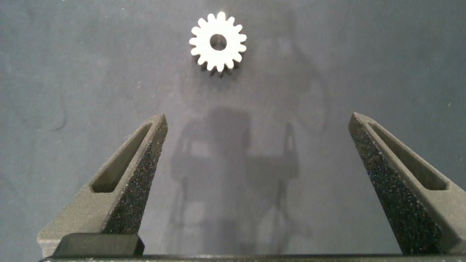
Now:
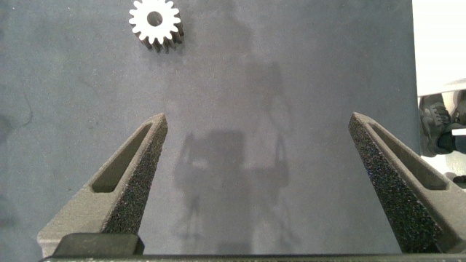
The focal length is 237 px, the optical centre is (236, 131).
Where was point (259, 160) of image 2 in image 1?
[295, 208]
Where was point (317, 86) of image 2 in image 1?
hidden
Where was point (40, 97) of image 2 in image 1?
[77, 102]
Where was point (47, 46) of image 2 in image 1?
[93, 47]
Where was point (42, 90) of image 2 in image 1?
[80, 95]
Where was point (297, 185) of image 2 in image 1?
[328, 241]
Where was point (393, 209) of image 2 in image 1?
on the gripper
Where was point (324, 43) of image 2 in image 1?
[391, 95]
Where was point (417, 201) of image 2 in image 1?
on the gripper
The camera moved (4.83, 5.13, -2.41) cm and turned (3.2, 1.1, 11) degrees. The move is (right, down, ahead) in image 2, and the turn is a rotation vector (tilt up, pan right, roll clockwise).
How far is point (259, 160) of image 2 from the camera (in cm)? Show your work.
In image 1: (295, 208)
Lens distortion: small
Without the rotation = (295, 208) rotated by (-3.2, -1.1, -11) degrees = (306, 210)
Shift in y = 210 - 160 = 50 px
Pixels from centre = 210 - 131 = 79 px
Depth = (focal length * move down - pixels from centre * move ahead) / shift = (237 * 5.13 - 79 * (-2.41)) / 50 = (1215.81 - (-190.39)) / 50 = 1406.2 / 50 = 28.1 cm
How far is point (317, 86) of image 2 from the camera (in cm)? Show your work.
In image 1: hidden, so can't triangulate
Estimated depth ≈ 28.5 cm
